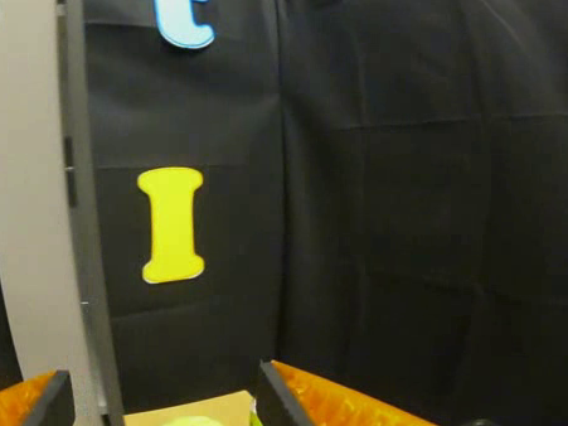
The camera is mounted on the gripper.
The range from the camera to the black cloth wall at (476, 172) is 79.8 cm.
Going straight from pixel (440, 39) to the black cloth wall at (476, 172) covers 33.2 cm.
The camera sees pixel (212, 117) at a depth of 111.6 cm.
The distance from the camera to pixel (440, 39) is 79.7 cm.
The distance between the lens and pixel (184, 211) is 107.3 cm.
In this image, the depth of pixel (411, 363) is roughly 95.4 cm.
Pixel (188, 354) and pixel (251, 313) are 26.0 cm apart.
